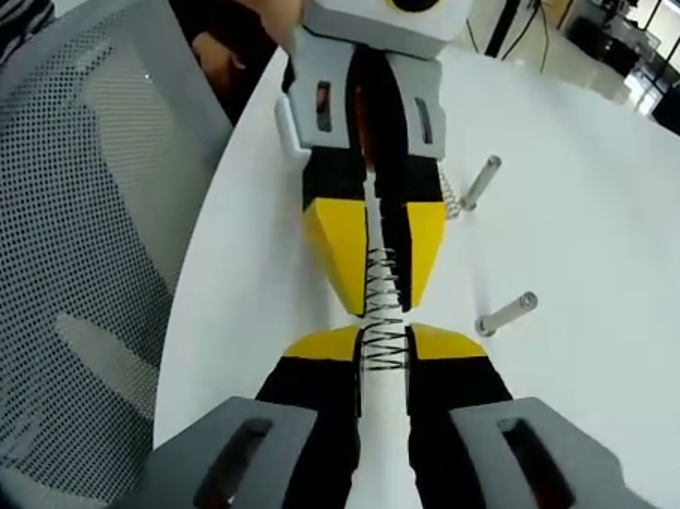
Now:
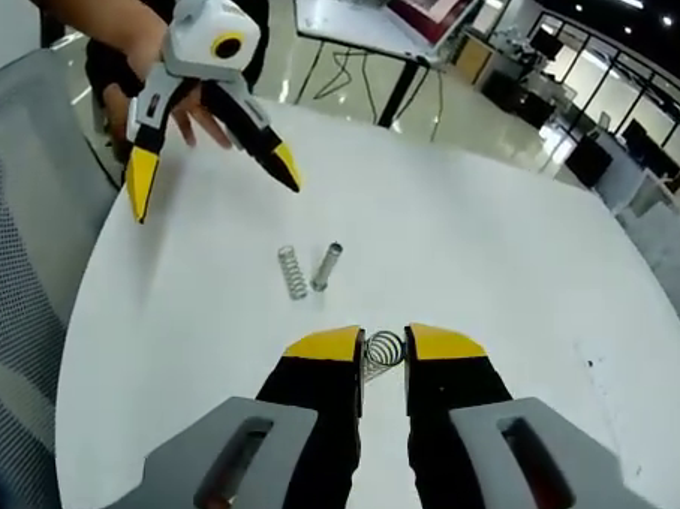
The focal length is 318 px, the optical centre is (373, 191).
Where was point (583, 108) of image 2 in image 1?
[667, 58]
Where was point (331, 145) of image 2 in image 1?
[454, 74]
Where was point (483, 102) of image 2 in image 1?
[570, 47]
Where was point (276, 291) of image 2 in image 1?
hidden
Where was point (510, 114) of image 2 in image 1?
[597, 60]
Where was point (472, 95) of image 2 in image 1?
[560, 39]
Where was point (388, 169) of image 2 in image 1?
[512, 98]
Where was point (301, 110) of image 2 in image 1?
hidden
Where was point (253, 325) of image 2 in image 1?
hidden
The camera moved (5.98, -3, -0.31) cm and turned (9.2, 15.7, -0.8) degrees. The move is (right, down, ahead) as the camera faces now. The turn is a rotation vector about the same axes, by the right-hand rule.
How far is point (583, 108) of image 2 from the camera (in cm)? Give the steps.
Same point in image 1: (667, 58)
Lens distortion: too large to triangulate
Depth by eye ≈ 447.1 cm
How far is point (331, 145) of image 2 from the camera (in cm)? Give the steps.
Same point in image 1: (454, 74)
Lens distortion: too large to triangulate
Depth by eye ≈ 48.2 cm
